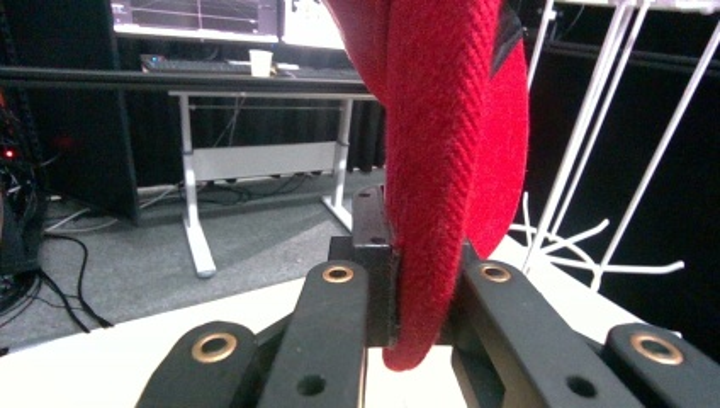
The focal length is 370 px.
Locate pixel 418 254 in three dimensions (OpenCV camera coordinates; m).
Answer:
(0.012, 0.010, 0.075)

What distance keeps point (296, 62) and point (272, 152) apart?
423mm

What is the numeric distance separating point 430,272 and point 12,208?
1717 mm

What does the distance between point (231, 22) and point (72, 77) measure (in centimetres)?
73.6

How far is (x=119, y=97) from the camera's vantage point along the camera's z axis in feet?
4.105

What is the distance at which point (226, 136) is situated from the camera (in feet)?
6.057

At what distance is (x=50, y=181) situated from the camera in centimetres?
160.2

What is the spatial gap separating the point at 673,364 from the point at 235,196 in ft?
7.066

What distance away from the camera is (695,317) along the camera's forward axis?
1039 millimetres

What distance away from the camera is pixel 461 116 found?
6.3 centimetres

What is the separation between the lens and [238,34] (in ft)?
4.658

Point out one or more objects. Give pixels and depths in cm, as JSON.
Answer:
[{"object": "white-legged desk", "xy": [255, 153], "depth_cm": 171.3}, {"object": "red fabric", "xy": [442, 128], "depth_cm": 6.4}]

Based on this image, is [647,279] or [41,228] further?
[41,228]

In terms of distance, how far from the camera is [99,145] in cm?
137.3

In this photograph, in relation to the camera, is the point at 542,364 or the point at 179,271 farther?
the point at 179,271

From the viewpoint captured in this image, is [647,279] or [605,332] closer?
[605,332]

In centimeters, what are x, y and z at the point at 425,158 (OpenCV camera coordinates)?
(1.2, -0.8, 6.8)

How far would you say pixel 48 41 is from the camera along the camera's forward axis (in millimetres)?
1279
